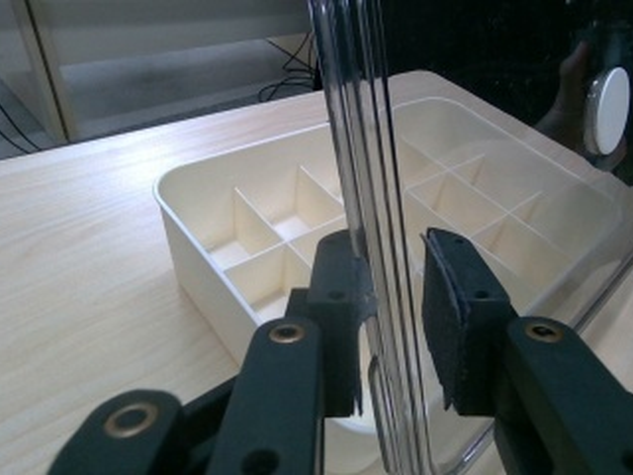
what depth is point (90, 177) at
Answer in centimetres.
approximately 36.4 centimetres

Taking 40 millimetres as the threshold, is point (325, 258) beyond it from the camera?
yep

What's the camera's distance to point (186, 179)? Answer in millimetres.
approximately 276 millimetres

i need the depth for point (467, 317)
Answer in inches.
approximately 2.9 inches

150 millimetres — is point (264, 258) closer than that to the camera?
nope

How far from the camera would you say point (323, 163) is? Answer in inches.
approximately 13.8 inches

